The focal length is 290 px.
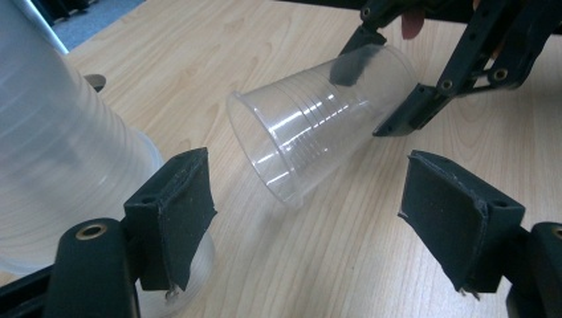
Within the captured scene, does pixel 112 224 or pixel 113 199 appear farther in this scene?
pixel 113 199

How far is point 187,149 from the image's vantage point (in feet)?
0.832

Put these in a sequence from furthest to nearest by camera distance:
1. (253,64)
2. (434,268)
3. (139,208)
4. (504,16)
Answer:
(253,64) > (434,268) > (504,16) > (139,208)

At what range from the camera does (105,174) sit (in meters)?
0.101

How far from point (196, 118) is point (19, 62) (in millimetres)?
203

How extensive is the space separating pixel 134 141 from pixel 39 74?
0.141ft

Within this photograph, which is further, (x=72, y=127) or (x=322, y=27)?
(x=322, y=27)

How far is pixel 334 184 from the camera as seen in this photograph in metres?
0.217

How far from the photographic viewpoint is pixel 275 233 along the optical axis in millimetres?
198

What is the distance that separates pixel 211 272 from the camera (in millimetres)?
185

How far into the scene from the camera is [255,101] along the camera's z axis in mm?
134

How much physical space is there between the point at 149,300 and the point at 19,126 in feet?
0.361

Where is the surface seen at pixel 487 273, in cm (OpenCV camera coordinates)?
(5.1, 2.8, 7.1)

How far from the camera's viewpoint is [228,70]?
0.320m

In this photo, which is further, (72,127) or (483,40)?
(483,40)

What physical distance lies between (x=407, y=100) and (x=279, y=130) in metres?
0.077

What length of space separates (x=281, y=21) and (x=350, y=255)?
12.39 inches

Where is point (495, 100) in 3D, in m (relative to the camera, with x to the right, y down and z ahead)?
(0.194, -0.054, 0.259)

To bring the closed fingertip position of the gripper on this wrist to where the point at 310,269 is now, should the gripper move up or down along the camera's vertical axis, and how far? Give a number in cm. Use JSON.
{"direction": "down", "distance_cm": 6.2}

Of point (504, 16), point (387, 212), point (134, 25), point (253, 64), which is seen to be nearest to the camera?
point (504, 16)

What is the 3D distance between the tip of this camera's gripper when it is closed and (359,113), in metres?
0.059

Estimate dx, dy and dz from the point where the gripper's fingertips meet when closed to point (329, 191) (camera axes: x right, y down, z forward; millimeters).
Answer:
(26, 16, 101)

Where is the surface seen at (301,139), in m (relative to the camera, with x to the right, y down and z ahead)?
(0.010, -0.009, 0.134)

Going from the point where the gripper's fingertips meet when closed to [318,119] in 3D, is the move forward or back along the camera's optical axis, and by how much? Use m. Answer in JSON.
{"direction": "forward", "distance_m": 0.025}

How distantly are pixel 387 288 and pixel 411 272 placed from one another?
0.018 meters

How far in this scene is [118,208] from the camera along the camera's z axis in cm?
10.6

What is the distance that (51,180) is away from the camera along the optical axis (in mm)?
86
